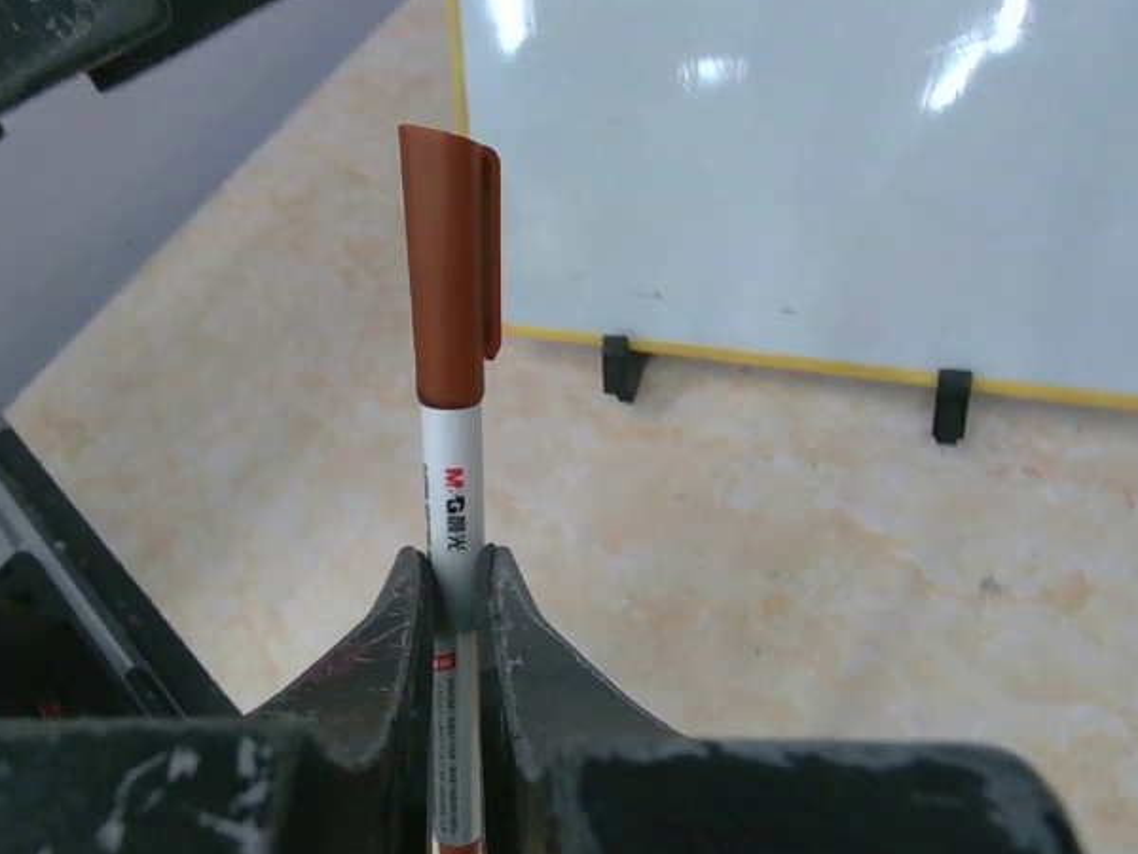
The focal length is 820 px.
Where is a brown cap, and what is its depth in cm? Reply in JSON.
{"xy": [448, 164], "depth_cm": 11.4}
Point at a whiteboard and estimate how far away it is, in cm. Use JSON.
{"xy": [850, 183], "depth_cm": 34.6}
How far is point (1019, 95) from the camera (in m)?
0.304
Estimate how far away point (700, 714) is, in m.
0.355
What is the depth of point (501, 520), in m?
0.441
